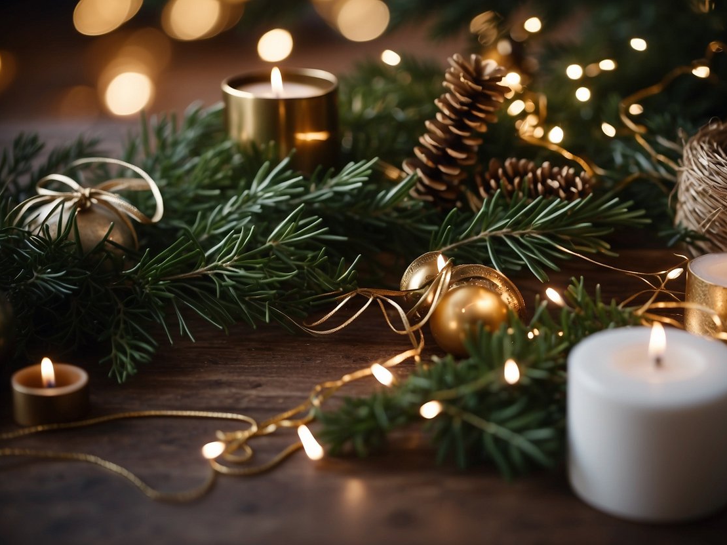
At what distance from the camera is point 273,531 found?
17.9 inches

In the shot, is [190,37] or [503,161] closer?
[503,161]

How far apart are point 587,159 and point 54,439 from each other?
0.61m

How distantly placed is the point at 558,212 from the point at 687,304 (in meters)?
0.15

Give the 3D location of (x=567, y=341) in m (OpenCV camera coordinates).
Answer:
(0.13, 0.05, 0.53)

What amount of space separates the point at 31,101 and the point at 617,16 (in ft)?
3.55

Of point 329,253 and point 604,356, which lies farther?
point 329,253

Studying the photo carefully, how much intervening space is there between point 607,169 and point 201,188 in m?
0.43

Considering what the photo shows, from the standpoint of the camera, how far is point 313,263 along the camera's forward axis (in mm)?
637

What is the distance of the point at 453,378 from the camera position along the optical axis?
495 millimetres

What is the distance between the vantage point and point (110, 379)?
23.7 inches

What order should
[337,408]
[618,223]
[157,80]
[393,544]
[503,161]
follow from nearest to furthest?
[393,544]
[337,408]
[618,223]
[503,161]
[157,80]

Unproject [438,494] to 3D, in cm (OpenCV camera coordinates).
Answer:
(4, 13, 48)

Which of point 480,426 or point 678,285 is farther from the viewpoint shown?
point 678,285

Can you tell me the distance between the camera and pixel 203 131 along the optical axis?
2.98 ft

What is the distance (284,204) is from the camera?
2.37 ft

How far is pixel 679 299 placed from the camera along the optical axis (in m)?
0.66

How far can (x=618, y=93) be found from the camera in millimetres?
1022

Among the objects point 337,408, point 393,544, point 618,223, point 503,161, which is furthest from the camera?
point 503,161

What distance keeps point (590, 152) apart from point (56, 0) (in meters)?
1.64

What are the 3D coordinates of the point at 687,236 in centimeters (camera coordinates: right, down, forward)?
(28, -3, 69)

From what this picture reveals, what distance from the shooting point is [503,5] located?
103 cm

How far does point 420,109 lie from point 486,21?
0.64 ft
